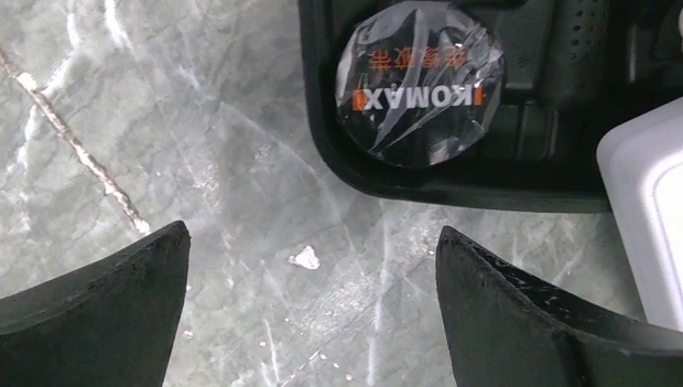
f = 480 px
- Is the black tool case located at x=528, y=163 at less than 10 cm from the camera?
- No.
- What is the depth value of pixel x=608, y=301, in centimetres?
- 21.0 cm.
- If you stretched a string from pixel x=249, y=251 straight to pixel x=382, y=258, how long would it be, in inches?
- 2.2 in.
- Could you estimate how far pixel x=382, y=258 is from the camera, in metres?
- 0.200 m.
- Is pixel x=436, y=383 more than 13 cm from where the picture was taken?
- Yes.
